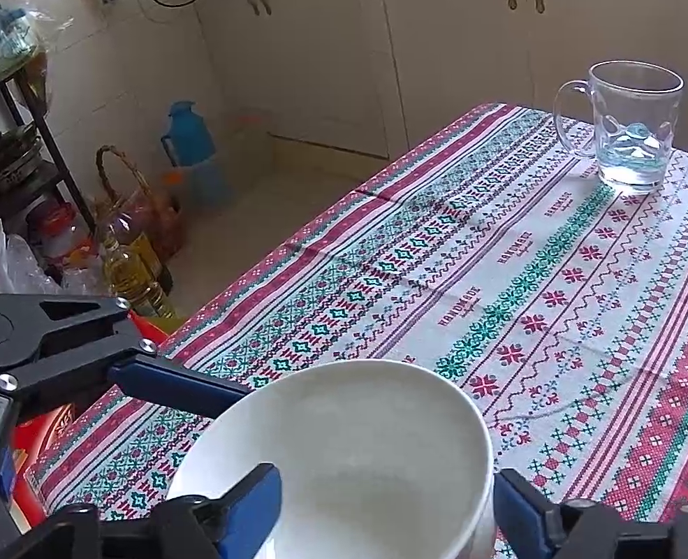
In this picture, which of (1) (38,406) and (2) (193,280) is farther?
(2) (193,280)

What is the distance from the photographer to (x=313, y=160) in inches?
66.30

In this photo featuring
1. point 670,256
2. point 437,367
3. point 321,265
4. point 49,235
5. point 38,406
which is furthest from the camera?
point 49,235

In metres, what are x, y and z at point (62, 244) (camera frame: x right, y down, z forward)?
(-0.791, -0.122, 1.315)

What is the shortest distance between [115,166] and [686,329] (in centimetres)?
165.2

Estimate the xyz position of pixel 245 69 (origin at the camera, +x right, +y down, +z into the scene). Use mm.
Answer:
(-339, -717, 1648)

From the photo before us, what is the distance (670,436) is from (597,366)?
0.197 ft

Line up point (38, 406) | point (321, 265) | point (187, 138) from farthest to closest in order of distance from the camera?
point (187, 138)
point (321, 265)
point (38, 406)

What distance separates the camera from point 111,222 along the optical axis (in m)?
1.257

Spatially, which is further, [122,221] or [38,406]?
[122,221]

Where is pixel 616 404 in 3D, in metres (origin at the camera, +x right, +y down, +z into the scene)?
(0.144, 0.063, 0.243)

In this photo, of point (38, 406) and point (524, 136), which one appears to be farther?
point (524, 136)

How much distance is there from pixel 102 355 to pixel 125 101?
5.413 feet

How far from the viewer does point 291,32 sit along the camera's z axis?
1401mm

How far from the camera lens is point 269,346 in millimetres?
344

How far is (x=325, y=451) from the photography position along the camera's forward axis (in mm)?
174

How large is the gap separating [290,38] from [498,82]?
666mm

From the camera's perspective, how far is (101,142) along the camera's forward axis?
1542 millimetres

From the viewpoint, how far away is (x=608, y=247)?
34.1 cm

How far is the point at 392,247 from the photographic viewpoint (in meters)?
0.391

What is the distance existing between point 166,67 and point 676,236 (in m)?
1.694

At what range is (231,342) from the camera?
1.174ft

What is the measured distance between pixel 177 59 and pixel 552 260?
1655mm
